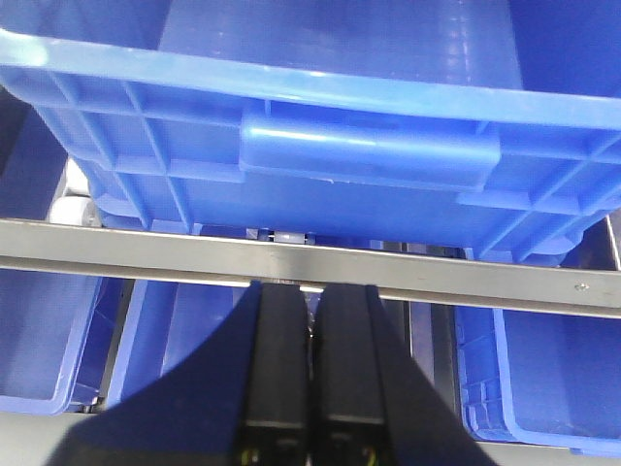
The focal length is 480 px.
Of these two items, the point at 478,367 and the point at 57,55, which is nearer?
the point at 57,55

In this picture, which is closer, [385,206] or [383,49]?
[385,206]

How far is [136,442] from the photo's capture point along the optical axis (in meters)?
0.061

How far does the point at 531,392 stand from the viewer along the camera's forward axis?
2.383 feet

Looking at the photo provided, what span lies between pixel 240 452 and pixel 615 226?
0.322 metres

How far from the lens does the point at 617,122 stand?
175 millimetres

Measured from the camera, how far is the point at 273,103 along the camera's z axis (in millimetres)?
185

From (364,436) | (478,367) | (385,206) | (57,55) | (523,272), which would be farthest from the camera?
(478,367)

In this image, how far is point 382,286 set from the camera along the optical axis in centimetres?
33.0

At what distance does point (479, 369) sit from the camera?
71.0cm

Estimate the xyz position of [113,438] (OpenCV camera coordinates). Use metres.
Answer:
(-0.023, 0.029, 0.061)

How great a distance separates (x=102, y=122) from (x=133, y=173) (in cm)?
3.2

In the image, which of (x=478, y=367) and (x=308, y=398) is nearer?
(x=308, y=398)

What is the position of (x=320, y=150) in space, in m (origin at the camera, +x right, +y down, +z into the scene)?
(0.008, -0.024, 0.189)

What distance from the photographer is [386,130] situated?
0.619 feet

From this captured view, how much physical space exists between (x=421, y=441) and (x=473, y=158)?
0.144 meters

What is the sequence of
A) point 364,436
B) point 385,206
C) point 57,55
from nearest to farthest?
point 364,436, point 57,55, point 385,206

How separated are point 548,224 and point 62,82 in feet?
0.810

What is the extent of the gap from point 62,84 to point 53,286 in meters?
0.647

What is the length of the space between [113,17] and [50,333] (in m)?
0.564

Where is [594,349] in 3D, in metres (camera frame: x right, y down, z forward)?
(0.471, 0.220, 0.769)

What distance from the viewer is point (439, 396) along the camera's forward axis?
78 mm

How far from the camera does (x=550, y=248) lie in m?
0.291
